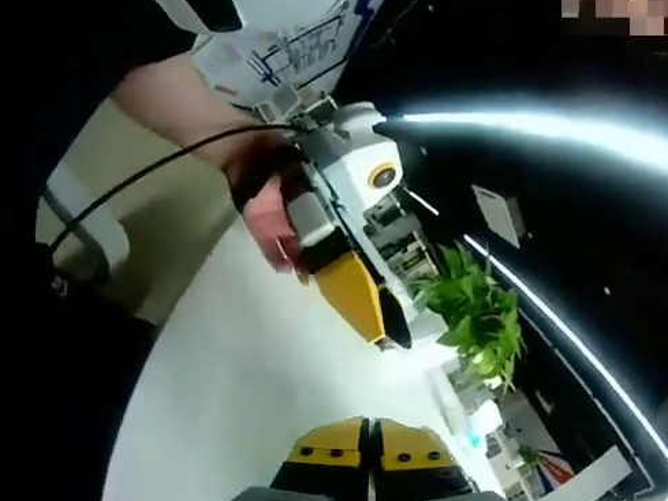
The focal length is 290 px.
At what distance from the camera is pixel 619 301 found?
174.3 cm

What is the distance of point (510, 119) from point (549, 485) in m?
5.381

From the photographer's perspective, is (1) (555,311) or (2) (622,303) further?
(1) (555,311)

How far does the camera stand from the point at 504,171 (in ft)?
9.318

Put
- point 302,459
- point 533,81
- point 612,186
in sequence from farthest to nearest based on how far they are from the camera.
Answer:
point 533,81
point 612,186
point 302,459

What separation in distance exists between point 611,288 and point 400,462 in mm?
3187

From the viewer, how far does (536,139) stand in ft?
6.669

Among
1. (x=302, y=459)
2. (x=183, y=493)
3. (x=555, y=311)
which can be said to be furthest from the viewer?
(x=555, y=311)

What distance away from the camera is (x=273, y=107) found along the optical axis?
11.106 feet

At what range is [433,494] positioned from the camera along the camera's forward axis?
0.050m

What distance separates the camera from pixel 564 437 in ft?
9.922

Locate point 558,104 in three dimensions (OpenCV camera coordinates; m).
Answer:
(1.655, -1.229, 1.542)

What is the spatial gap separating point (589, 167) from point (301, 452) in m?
2.590

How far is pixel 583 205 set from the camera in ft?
5.993

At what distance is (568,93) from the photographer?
1.365 m

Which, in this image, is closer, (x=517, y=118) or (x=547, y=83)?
(x=547, y=83)

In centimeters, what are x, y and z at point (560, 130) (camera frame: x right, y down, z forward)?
(153.7, -92.6, 145.6)

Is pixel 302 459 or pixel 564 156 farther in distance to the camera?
pixel 564 156

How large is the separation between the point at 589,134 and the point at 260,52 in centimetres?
301.0

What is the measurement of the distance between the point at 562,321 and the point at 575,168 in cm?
226.3

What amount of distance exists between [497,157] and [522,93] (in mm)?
1055

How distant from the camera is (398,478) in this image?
0.059 metres

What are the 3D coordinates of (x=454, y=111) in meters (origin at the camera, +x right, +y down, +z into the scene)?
(1.374, -1.741, 3.015)
